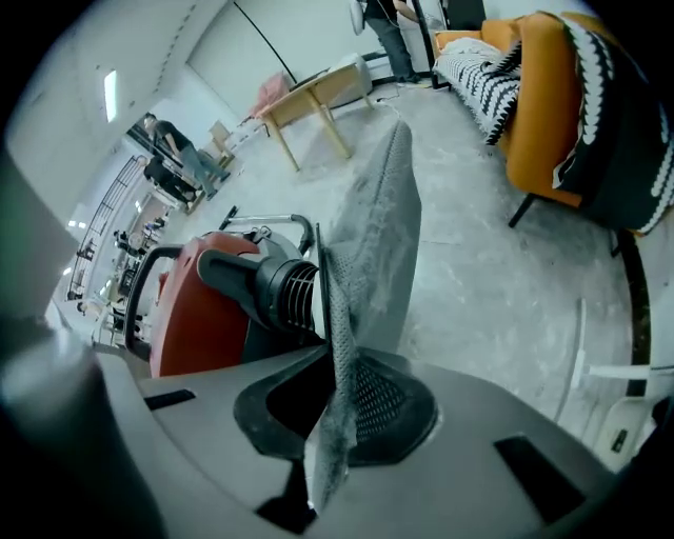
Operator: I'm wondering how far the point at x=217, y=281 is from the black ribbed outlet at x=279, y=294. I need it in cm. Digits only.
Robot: 4.5
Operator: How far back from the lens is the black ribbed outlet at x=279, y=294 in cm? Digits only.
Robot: 10.0
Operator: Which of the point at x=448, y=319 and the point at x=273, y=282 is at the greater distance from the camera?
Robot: point at x=448, y=319
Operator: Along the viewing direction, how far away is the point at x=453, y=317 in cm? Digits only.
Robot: 36.0
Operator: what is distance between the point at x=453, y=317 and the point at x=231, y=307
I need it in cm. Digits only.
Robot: 47.1
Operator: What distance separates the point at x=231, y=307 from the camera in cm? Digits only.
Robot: 11.2
